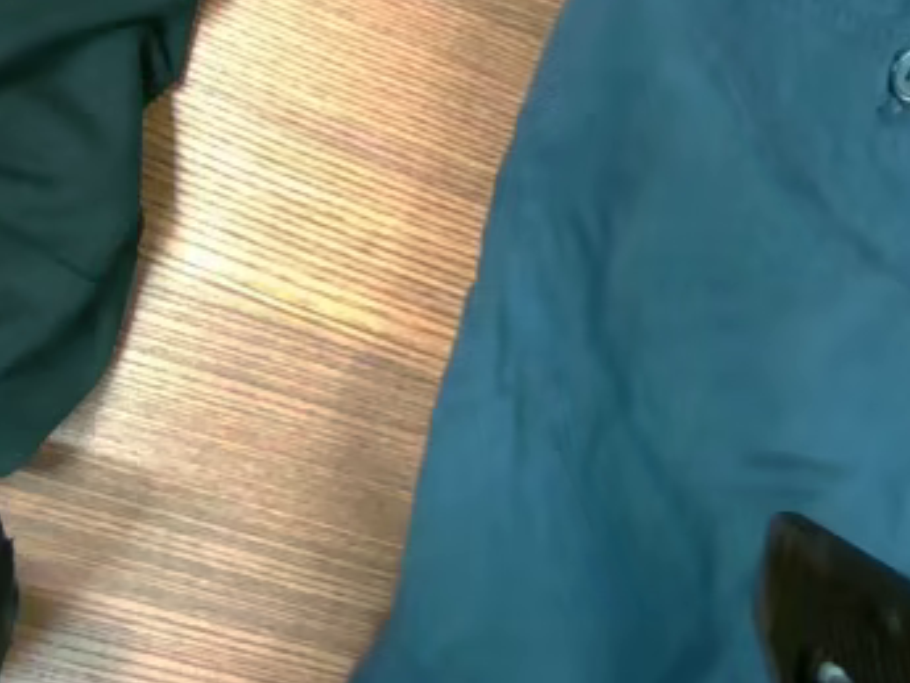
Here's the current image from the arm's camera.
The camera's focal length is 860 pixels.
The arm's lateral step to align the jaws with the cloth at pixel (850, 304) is 13.9 cm to the right.
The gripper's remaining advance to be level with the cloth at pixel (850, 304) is 15.3 cm.
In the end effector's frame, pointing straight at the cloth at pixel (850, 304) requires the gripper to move down.
